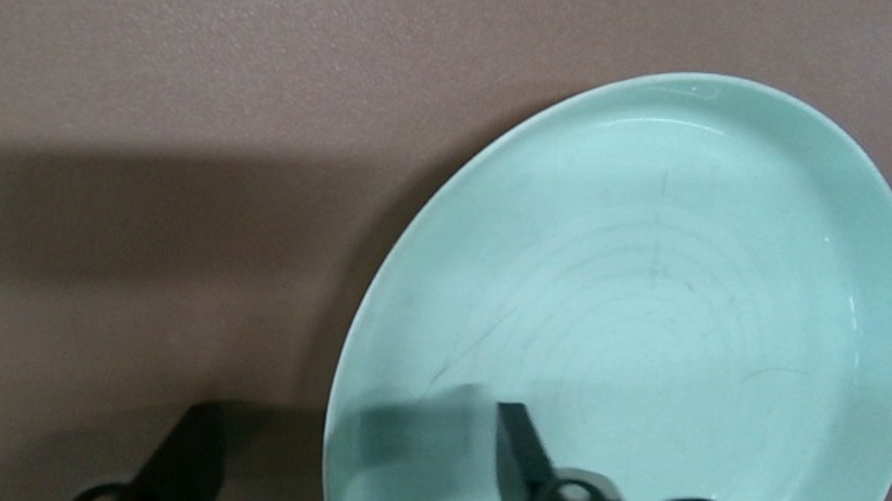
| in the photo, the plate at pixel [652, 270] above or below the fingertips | Above |
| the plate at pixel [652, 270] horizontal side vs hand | Right |
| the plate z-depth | 16.7 cm |
